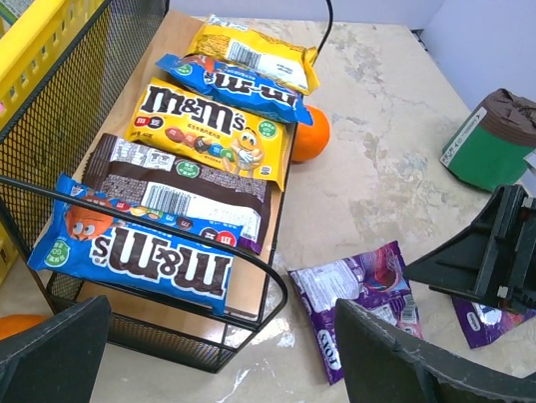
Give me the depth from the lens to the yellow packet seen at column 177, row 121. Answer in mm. It's roughly 292 mm from the lens.
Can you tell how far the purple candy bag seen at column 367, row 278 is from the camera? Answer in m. Somewhere near 0.466 m.
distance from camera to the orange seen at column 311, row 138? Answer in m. The camera is 0.510 m from the orange seen at column 311, row 138.
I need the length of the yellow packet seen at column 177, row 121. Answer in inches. 4.8 in.
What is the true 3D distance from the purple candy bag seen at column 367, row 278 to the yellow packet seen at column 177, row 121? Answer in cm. I'd say 29.6 cm.
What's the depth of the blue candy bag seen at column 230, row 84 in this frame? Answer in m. 0.326 m or so.
